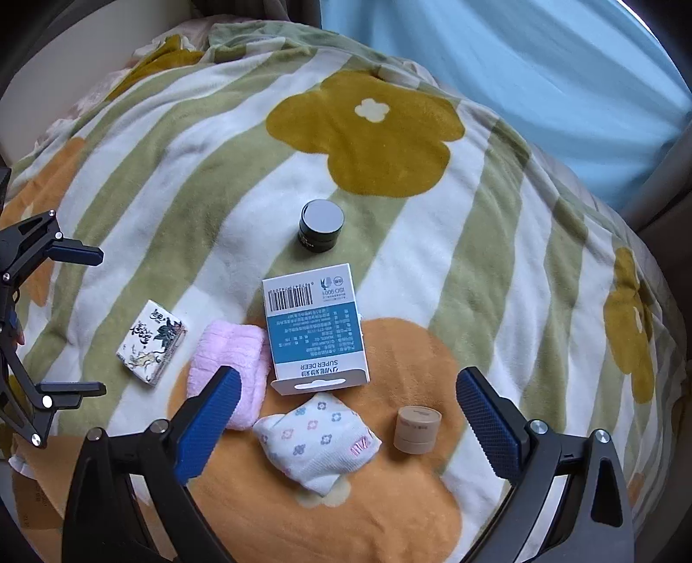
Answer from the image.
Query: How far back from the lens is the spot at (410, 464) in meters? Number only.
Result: 0.169
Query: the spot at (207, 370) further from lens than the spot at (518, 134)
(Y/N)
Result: N
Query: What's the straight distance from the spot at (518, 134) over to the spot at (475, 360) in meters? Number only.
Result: 0.361
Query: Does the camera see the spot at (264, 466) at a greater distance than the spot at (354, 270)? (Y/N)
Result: N
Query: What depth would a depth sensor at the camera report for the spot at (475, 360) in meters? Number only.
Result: 0.198
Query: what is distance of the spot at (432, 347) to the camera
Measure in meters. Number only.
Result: 0.196
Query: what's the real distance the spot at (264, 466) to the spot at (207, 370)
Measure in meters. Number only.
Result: 0.078
